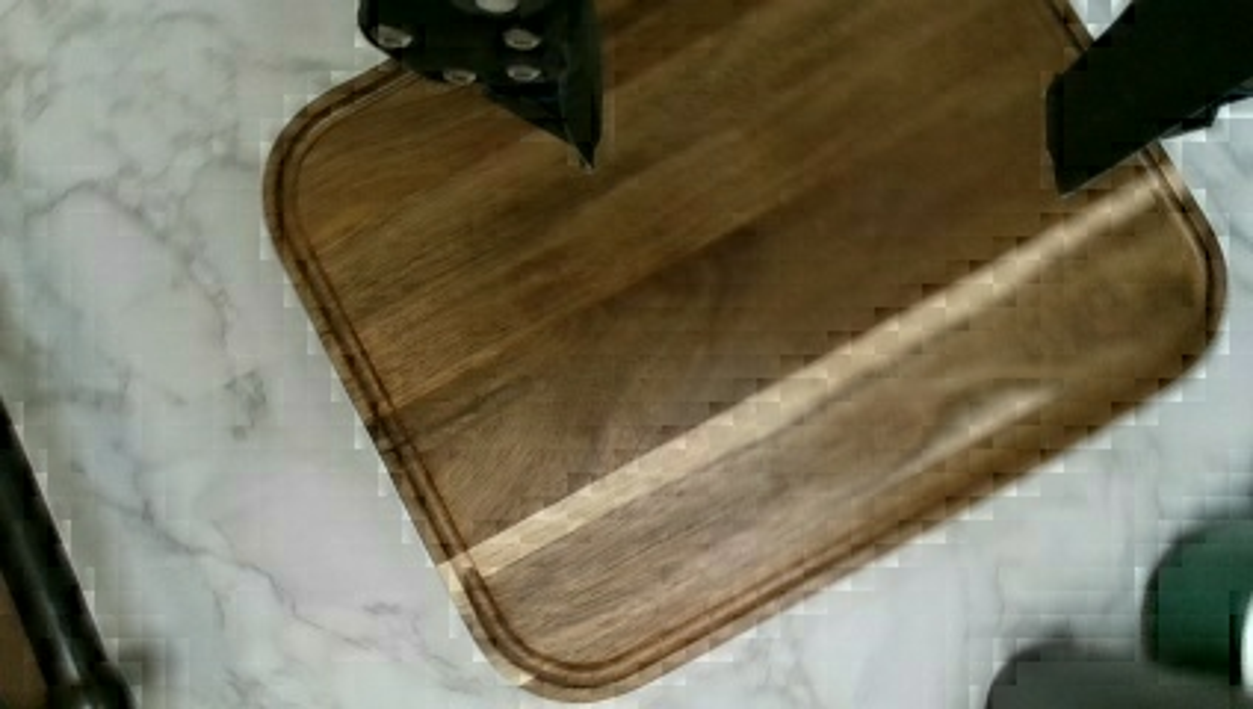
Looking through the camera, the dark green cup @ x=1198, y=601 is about 0.399 metres away.
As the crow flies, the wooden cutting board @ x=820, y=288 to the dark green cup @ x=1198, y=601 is 0.213 metres.
